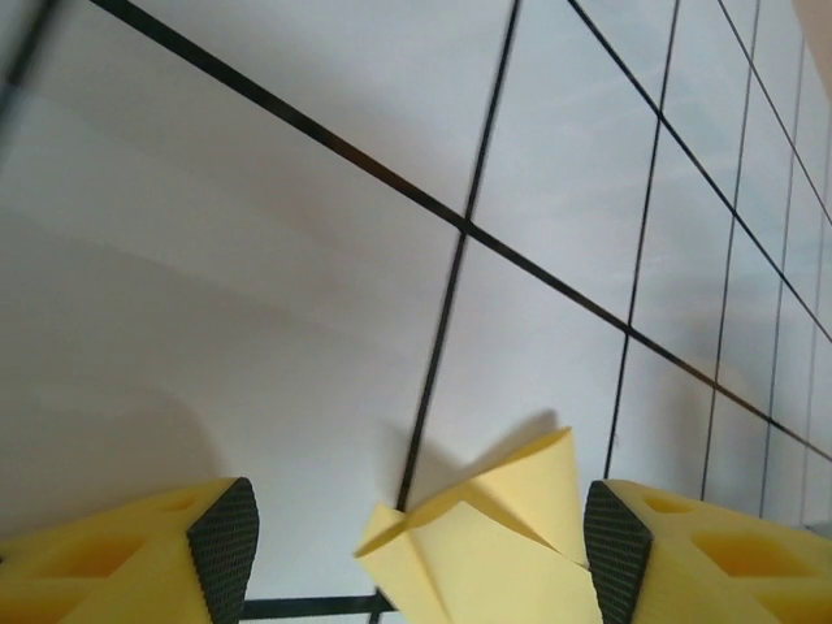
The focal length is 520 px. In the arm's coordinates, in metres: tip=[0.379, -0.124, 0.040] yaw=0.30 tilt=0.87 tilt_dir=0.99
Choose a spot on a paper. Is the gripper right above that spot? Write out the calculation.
Paper: at (489, 553)
Going straight down, the gripper lands at: (331, 471)
Gap right in the image ≈ 0.051 m
Gap up in the image ≈ -0.031 m
Image right, in the arm's axes = (cos(yaw), sin(yaw)) = (cos(0.30), sin(0.30)) = (0.955, 0.296)
Image up, in the arm's axes = (-sin(yaw), cos(yaw)) = (-0.296, 0.955)
Move = gap right × image right + gap up × image up = 0.051 × (0.955, 0.296) + (-0.031) × (-0.296, 0.955) = (0.058, -0.015) m
Target = tip + move = (0.379, -0.124) + (0.058, -0.015) = (0.437, -0.139) m
Length of the move = √(0.058² + (-0.015)²) = 0.060 m
Lined up (within 0.02 m)? 0.060 ≥ 0.02, so no
